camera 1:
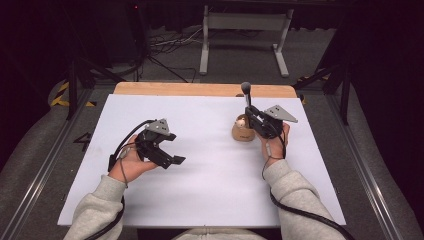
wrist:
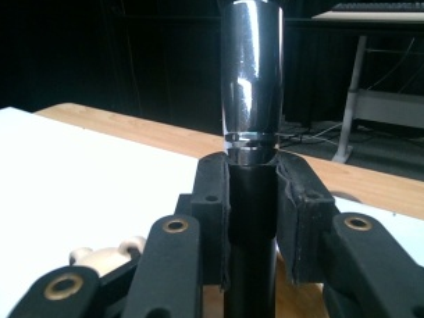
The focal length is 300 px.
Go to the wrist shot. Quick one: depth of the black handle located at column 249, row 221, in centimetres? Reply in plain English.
The camera's distance to the black handle located at column 249, row 221 comes out to 9.1 cm.
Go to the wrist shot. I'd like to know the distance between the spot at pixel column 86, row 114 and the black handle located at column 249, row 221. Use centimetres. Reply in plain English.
The straight-line distance between the spot at pixel column 86, row 114 and the black handle located at column 249, row 221 is 52.3 cm.
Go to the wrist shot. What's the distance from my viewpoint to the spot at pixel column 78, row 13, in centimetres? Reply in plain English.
The scene depth at the spot at pixel column 78, row 13 is 122.0 cm.
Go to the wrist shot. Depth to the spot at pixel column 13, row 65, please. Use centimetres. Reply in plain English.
The spot at pixel column 13, row 65 appears at a camera distance of 110.1 cm.
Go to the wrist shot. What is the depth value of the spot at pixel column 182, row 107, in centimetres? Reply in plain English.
The spot at pixel column 182, row 107 has a depth from the camera of 163.4 cm.
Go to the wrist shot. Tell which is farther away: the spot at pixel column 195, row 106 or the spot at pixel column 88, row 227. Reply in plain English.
Comparing the spot at pixel column 88, row 227 and the spot at pixel column 195, row 106, the more distant object is the spot at pixel column 195, row 106.
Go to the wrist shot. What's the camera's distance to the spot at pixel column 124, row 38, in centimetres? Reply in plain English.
Judging by eye, the spot at pixel column 124, row 38 is 135.1 cm from the camera.
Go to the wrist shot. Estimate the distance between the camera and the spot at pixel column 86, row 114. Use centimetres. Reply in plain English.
The scene depth at the spot at pixel column 86, row 114 is 54.8 cm.
